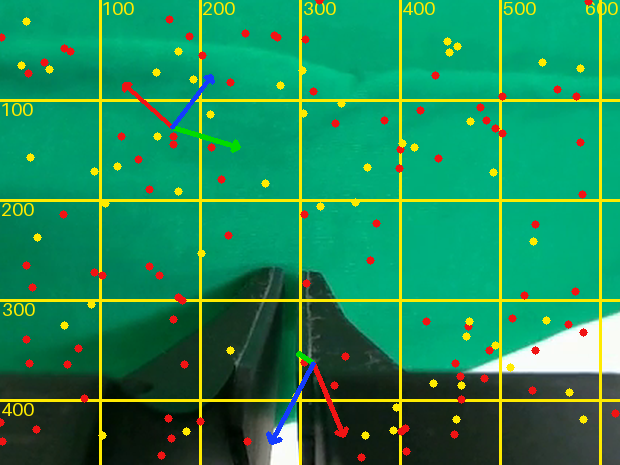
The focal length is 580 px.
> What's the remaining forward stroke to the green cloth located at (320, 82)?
Only counting the approach direction, the green cloth located at (320, 82) is forward of the fingertip plane by 0.046m.
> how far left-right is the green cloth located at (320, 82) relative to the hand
To be in line with the green cloth located at (320, 82), the fingertips should slide 0.008m right.
